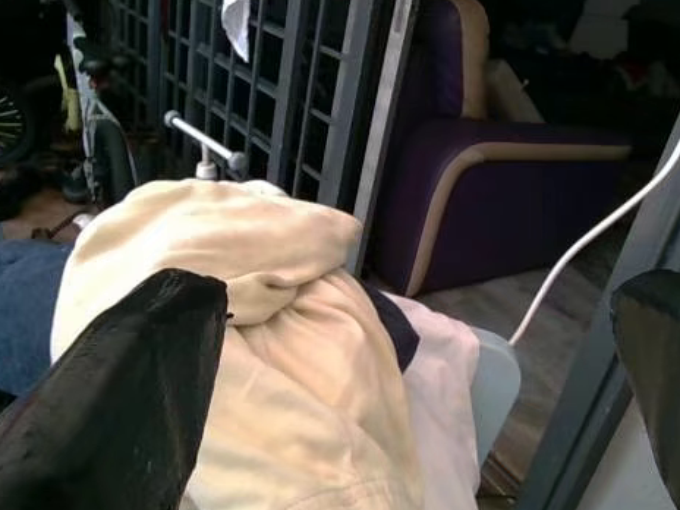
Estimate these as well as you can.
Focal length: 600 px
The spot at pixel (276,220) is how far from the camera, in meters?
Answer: Roughly 0.323 meters.
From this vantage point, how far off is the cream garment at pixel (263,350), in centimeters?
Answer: It's about 27.3 centimeters away.
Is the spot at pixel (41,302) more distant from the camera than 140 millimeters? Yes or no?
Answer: Yes
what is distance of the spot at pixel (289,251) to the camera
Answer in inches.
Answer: Close to 12.4 inches.
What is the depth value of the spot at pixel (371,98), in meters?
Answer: The camera is 1.295 meters from the spot at pixel (371,98).
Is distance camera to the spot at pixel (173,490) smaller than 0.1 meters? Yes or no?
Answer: Yes
